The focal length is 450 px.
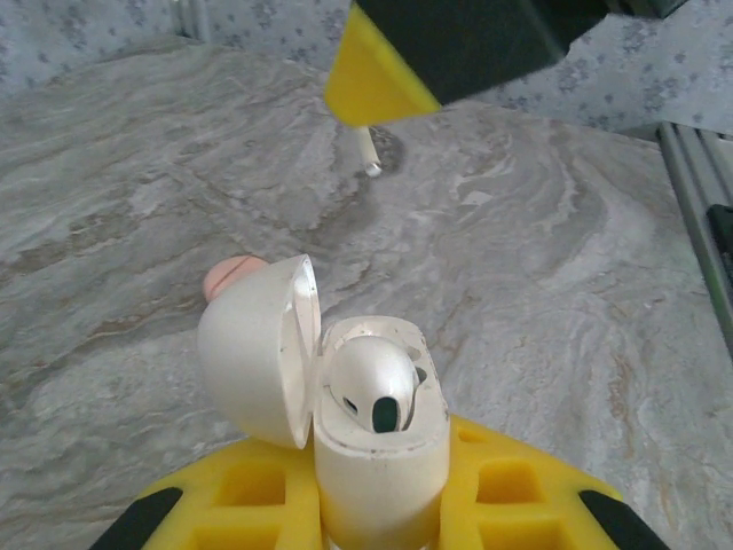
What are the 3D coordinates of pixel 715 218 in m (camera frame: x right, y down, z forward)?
(0.342, -0.055, 0.432)

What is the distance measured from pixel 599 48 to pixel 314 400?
0.665 metres

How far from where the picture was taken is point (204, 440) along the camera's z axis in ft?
0.782

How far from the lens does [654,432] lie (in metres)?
0.271

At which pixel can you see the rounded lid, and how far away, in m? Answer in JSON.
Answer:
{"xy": [259, 344], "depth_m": 0.060}

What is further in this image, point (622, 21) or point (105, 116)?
point (622, 21)

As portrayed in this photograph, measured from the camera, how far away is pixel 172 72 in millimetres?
549

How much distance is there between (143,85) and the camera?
51.8 centimetres

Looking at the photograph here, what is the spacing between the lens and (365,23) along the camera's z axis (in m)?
0.099

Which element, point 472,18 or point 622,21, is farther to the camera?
point 622,21

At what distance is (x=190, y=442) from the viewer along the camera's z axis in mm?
236

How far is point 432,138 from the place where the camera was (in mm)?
505

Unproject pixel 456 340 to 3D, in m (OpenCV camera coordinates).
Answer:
(0.062, 0.044, 0.304)

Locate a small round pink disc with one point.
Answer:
[227,276]

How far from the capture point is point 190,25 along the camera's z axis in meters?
0.691

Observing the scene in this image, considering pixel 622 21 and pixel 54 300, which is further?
pixel 622 21

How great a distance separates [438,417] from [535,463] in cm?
1.8

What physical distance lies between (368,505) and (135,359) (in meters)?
0.252

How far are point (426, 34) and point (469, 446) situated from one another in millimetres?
83
